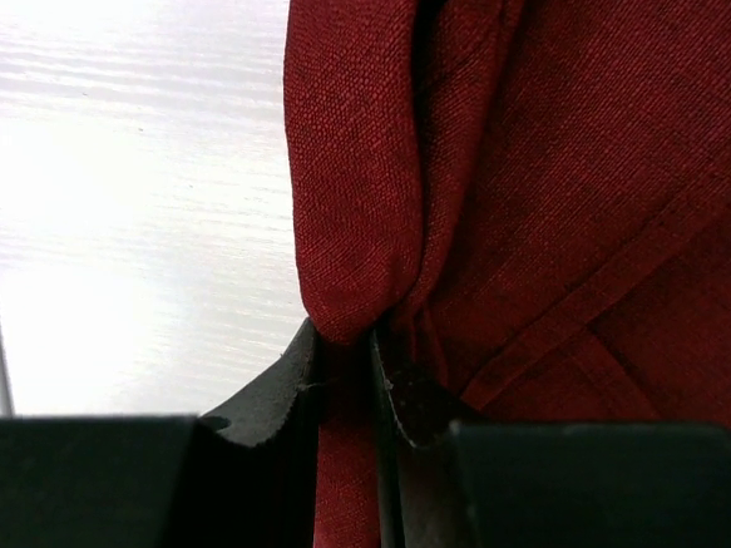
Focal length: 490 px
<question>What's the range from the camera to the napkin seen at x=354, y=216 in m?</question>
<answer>0.11 meters</answer>
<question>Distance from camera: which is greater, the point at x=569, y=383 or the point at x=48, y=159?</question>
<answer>the point at x=48, y=159</answer>
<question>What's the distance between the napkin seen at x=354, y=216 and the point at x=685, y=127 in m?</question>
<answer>0.08 meters</answer>
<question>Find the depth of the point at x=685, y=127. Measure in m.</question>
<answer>0.11 meters</answer>
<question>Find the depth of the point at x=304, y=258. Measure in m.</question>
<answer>0.12 meters</answer>
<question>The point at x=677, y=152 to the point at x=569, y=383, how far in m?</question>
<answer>0.07 meters</answer>
